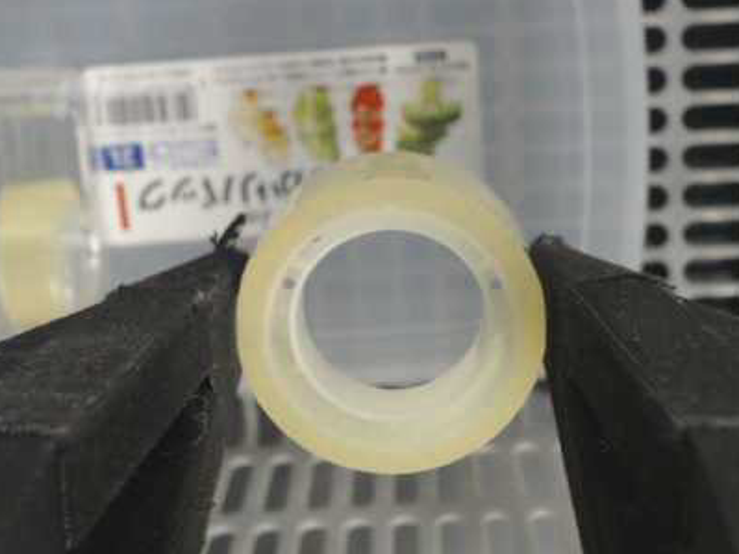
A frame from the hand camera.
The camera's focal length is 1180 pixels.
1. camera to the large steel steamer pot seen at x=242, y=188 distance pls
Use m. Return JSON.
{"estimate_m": null}
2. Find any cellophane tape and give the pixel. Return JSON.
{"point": [393, 312]}
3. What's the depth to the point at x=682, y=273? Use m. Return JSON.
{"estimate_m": 0.428}
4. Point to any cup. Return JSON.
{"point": null}
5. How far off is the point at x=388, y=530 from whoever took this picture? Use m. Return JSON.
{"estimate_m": 0.394}
